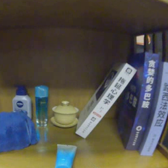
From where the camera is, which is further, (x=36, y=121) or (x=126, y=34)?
(x=126, y=34)

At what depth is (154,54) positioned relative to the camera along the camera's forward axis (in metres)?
0.332

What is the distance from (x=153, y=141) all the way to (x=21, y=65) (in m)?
0.483

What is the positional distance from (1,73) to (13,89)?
8.1 centimetres

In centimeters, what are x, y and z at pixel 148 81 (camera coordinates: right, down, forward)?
(14.7, -1.2, 34.1)

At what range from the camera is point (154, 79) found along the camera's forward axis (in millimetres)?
339

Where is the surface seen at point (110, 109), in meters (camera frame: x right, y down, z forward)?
(0.104, 0.107, 0.599)

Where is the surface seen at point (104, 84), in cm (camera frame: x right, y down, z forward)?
(6.3, 0.0, 48.8)

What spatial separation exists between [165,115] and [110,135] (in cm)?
19.4

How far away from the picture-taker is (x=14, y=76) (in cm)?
52.1

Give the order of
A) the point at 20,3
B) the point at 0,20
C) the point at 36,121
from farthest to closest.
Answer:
the point at 36,121, the point at 0,20, the point at 20,3

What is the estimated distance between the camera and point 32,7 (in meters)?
0.318

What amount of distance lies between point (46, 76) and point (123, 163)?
397 millimetres

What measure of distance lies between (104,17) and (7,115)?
0.401 m

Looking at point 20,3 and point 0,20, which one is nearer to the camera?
point 20,3

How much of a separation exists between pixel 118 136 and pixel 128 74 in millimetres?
212

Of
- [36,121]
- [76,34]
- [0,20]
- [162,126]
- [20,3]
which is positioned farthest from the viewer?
[76,34]

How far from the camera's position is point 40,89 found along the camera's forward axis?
1.493 feet

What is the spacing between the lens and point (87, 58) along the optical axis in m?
0.557

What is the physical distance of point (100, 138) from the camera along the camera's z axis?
1.399 feet

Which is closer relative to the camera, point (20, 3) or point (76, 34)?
point (20, 3)

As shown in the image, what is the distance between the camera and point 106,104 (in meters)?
0.402

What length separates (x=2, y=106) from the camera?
526mm
